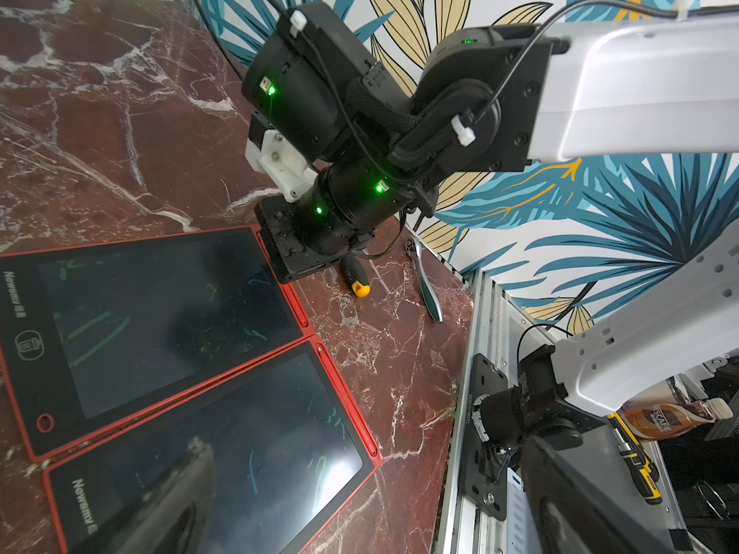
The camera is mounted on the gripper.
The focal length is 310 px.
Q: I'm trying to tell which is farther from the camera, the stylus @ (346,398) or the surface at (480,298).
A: The surface at (480,298)
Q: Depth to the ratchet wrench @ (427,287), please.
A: 49.8cm
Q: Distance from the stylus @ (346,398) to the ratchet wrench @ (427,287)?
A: 22.7cm
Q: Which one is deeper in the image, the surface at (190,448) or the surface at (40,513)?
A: The surface at (190,448)
